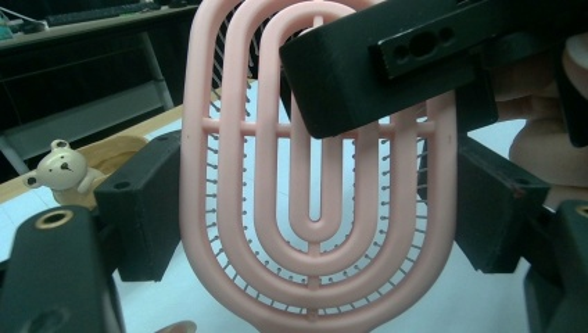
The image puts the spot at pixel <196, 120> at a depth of 8.1 cm.
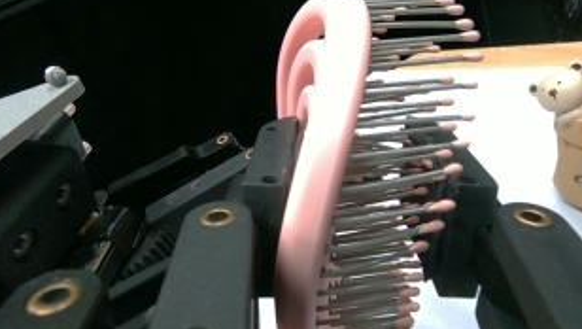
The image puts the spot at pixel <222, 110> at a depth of 123.1 cm.
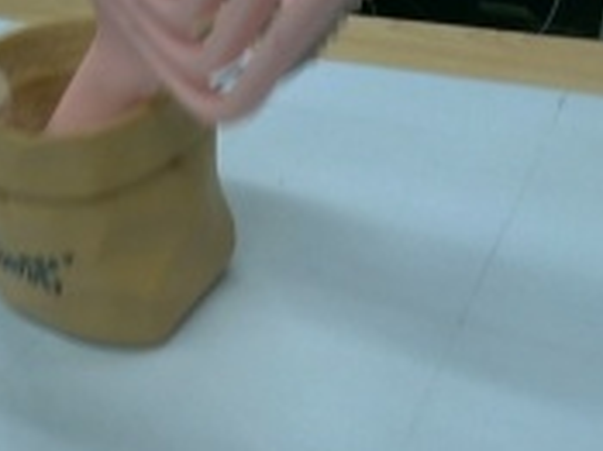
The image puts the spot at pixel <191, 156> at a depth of 20.6 cm.
